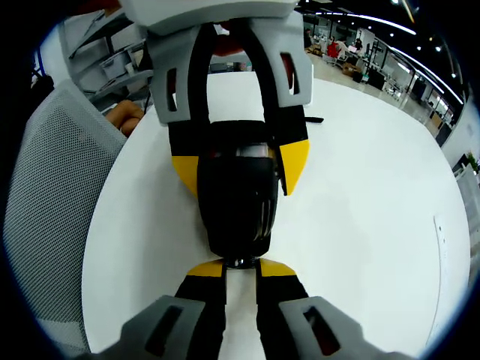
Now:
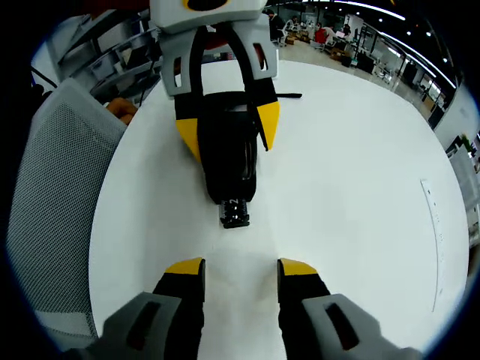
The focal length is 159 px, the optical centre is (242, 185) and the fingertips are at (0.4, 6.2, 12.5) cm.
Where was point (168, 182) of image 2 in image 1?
[167, 211]
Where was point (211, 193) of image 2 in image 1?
[213, 249]
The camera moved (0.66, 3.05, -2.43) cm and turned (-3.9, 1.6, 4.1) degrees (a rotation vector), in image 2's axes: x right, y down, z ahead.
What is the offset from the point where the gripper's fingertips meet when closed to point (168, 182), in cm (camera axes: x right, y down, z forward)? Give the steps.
Match in image 1: (167, 211)
Lens distortion: too large to triangulate
Depth by eye ≈ 17.0 cm
Right of the camera ≈ -8.6 cm
Down from the camera ≈ -0.4 cm
Offset = (right, down, depth) - fingertips = (-8.6, -0.4, 17.0) - (0.4, 6.2, 12.5) = (-9.0, -6.6, 4.5) cm
Between the fingers? no
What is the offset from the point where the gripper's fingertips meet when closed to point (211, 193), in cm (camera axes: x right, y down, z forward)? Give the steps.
Match in image 1: (213, 249)
Lens distortion: too large to triangulate
Depth by eye ≈ 13.8 cm
Right of the camera = (x - centre x) * depth / focal length = (211 - 242) * 13.8 / 159 = -2.7 cm
Down from the camera = (y - centre y) * depth / focal length = (193 - 185) * 13.8 / 159 = 0.7 cm
Offset = (right, down, depth) - fingertips = (-2.7, 0.7, 13.8) - (0.4, 6.2, 12.5) = (-3.1, -5.5, 1.3) cm
Between the fingers? no
